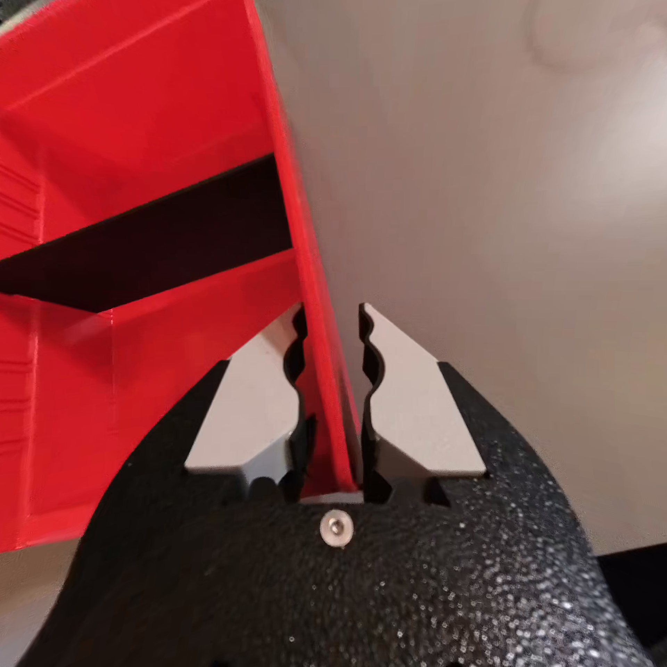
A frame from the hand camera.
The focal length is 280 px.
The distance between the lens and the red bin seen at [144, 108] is 21.2 cm.
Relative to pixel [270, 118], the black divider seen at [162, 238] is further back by 4.6 cm.
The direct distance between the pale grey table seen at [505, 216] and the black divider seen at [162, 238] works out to 20.9 cm.
